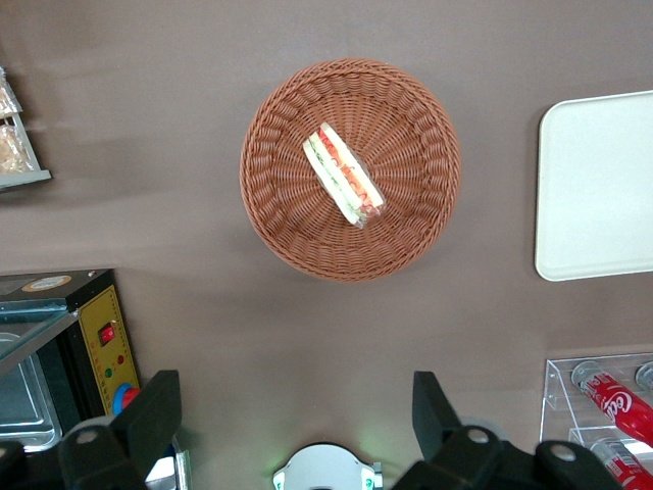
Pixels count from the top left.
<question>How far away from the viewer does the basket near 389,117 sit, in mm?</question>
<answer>542</answer>
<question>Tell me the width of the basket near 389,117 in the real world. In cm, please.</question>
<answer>28.8</answer>
